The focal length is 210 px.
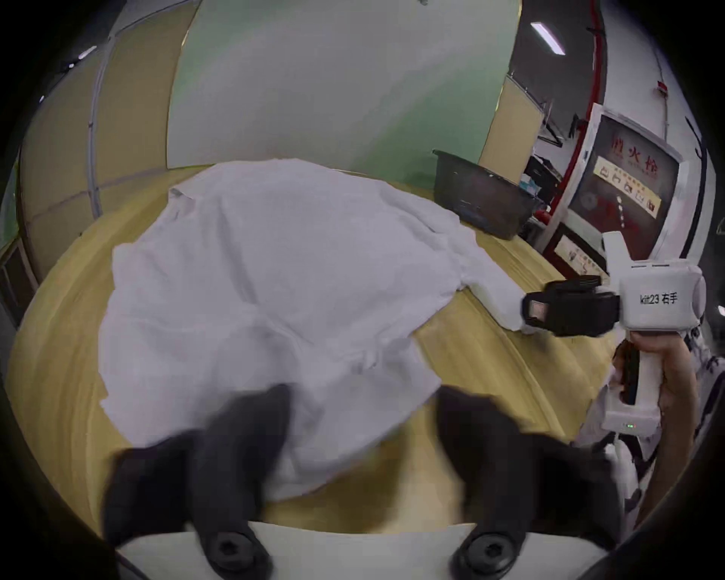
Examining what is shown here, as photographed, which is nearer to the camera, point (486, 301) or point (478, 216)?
point (486, 301)

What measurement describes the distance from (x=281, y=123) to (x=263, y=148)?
91mm

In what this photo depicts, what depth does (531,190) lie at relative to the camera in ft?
4.61

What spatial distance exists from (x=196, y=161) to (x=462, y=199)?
791mm

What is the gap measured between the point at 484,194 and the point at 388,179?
0.36 m

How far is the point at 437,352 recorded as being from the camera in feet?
0.54

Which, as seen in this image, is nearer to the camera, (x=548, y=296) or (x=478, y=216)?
(x=548, y=296)

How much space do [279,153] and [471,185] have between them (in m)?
0.55

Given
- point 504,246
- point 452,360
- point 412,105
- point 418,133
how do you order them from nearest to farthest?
point 452,360 → point 504,246 → point 412,105 → point 418,133

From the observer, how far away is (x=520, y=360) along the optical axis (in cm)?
17.3

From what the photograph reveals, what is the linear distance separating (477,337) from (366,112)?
2.268 ft

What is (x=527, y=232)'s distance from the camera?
1203 mm

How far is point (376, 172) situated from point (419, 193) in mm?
168

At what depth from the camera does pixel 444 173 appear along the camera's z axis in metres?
0.51

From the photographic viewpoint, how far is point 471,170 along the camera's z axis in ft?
1.39

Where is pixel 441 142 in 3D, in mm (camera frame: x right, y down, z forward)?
(289, -545, 632)

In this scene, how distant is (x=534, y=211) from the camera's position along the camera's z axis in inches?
17.31

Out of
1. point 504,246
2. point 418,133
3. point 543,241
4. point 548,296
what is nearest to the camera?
point 548,296

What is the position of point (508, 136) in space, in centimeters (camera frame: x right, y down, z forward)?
(65.6, -70.2, 65.8)

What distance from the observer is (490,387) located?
147 mm

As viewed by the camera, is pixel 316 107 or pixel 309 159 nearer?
pixel 316 107

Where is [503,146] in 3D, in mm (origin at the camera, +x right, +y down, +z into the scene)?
(638, -654, 692)

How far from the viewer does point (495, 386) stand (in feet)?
0.48
